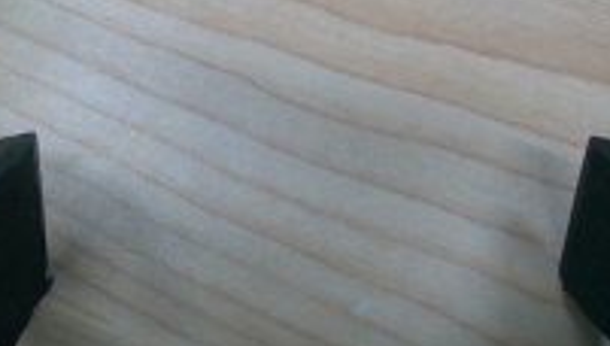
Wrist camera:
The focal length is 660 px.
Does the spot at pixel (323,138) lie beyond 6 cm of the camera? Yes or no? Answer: Yes
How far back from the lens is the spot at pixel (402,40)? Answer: 12.3 cm
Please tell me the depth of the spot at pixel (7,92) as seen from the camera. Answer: 11.2 cm
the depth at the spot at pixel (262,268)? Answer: 10.2 cm
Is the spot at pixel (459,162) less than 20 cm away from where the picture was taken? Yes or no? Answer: Yes
